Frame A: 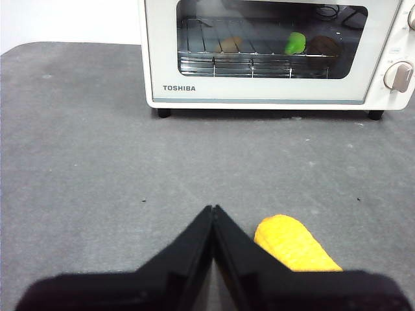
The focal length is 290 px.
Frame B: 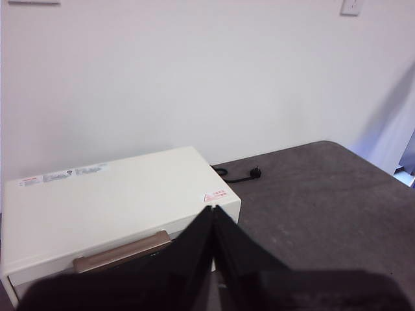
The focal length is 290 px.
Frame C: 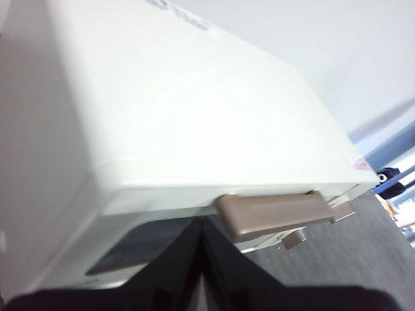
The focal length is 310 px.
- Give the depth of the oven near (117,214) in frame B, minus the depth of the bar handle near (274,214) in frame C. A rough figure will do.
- 10in
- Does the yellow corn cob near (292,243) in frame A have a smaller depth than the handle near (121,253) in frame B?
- Yes
